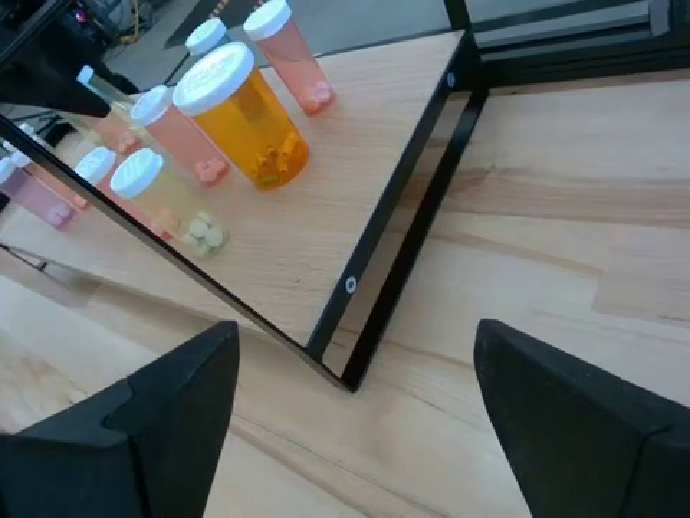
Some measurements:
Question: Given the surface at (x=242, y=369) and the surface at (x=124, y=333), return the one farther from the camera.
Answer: The surface at (x=124, y=333)

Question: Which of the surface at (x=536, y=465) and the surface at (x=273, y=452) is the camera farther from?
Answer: The surface at (x=273, y=452)

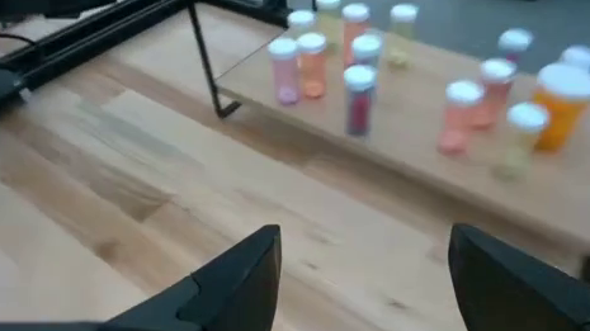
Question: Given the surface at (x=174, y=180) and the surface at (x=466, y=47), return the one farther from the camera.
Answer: The surface at (x=466, y=47)

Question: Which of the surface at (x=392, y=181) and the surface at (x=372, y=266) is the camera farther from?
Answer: The surface at (x=392, y=181)

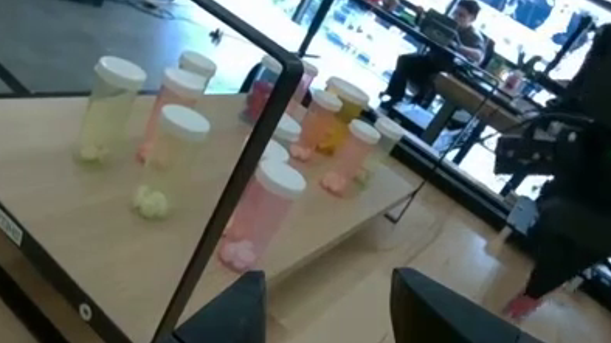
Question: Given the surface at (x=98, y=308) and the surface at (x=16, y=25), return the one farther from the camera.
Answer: The surface at (x=16, y=25)

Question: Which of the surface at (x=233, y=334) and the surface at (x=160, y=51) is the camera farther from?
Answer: The surface at (x=160, y=51)

